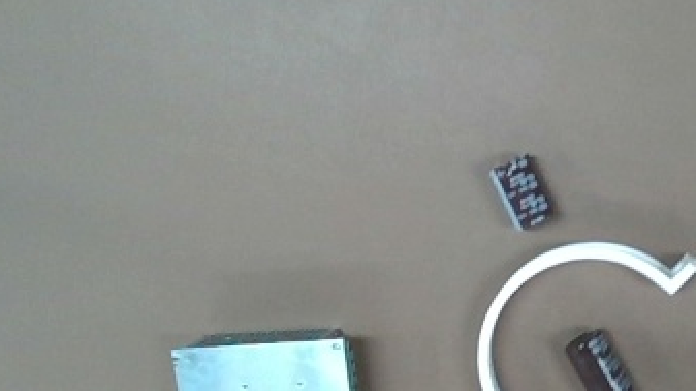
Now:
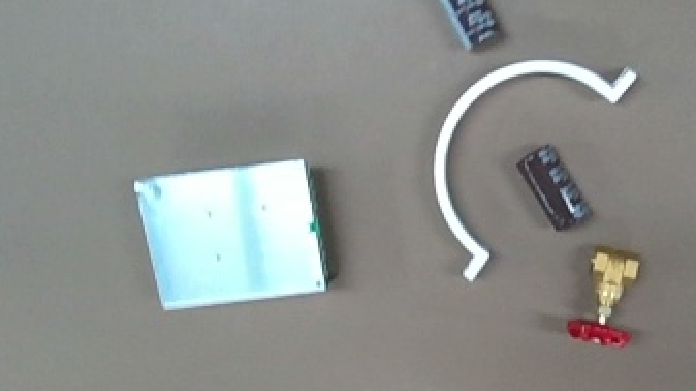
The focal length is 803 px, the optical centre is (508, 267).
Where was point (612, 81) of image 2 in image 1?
[671, 269]
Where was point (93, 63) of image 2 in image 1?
[139, 222]
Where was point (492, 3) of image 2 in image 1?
[546, 183]
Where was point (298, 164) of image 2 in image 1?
[337, 341]
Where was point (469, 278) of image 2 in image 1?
out of view
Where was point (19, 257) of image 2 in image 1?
out of view
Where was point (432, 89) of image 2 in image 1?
[480, 266]
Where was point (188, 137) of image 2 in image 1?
[229, 300]
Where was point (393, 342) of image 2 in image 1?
out of view
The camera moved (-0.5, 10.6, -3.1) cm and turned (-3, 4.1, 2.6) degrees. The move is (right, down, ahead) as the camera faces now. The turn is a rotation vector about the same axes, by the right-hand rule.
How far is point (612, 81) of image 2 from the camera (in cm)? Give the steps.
Match in image 1: (671, 269)
Lens distortion: small
Corrected for the turn = (671, 269) rotated by (3, -4.1, -2.6) degrees = (611, 221)
Shift in y = 221 − 81 = 140 px
Pixels from centre = 221 − 267 = -46 px
Depth = (focal length × move down − pixels from centre × move ahead) / shift = (803 × 10.6 − (-46) × (-3.1)) / 140 = (8511.8 − 142.6) / 140 = 8369.2 / 140 = 59.8 cm
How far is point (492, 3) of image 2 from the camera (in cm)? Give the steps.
Match in image 1: (546, 183)
Lens distortion: small
Corrected for the turn = (546, 183) rotated by (3, -4.1, -2.6) degrees = (484, 140)
Shift in y = 140 − 3 = 137 px
Pixels from centre = 140 − 267 = -127 px
Depth = (focal length × move down − pixels from centre × move ahead) / shift = (803 × 10.6 − (-127) × (-3.1)) / 137 = (8511.8 − 393.7) / 137 = 8118.1 / 137 = 59.3 cm
